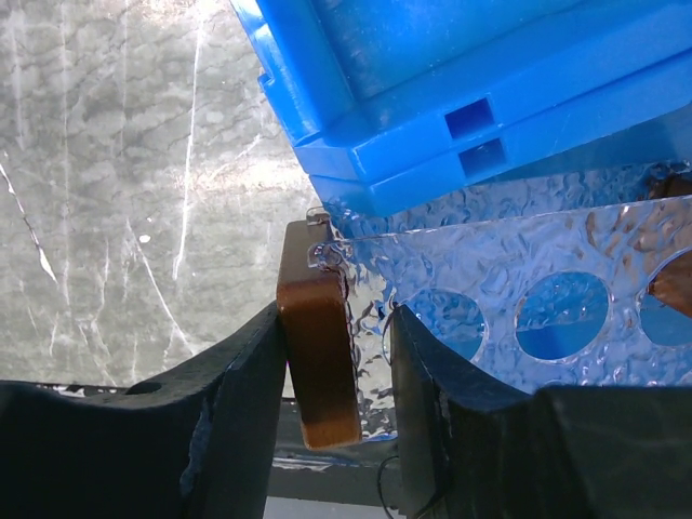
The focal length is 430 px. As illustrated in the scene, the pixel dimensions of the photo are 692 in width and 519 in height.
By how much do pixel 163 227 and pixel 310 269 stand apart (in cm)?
17.5

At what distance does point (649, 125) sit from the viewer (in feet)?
0.64

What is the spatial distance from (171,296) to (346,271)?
0.675 ft

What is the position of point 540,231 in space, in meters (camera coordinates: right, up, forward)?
(0.061, 0.008, 0.139)

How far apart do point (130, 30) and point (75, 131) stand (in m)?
0.07

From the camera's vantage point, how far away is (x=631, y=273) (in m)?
0.14

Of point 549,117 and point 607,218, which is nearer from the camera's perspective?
point 549,117

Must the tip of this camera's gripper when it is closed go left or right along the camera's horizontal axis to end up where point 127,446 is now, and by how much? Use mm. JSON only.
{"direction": "left", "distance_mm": 20}

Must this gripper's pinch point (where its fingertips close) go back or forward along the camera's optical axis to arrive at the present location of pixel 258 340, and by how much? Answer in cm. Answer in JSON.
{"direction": "back", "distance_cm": 4.7}

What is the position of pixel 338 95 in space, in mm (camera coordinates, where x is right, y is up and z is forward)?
(-7, 73, 192)

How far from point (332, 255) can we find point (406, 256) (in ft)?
0.08

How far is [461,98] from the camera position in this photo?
10.3cm

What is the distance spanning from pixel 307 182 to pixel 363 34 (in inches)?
3.18

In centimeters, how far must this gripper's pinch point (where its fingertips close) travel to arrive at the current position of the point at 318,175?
5.0

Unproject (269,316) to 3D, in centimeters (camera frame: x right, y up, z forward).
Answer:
(-2.4, -1.7, 12.2)

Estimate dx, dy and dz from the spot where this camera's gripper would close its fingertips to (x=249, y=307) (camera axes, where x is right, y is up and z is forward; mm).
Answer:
(-65, -16, 138)

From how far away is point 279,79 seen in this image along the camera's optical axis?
16.1cm

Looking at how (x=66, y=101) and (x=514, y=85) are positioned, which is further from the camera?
(x=66, y=101)

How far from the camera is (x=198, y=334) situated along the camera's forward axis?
1.006ft

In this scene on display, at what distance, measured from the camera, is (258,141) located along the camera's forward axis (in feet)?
0.76

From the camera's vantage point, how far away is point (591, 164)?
205mm

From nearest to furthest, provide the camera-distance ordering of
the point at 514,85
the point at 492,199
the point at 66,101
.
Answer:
the point at 514,85
the point at 492,199
the point at 66,101

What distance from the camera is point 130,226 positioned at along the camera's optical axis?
0.27 meters

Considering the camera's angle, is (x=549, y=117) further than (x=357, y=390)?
No

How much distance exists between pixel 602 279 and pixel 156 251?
25.3 centimetres

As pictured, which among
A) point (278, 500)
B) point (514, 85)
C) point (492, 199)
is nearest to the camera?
point (514, 85)

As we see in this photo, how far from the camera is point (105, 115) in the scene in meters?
0.24
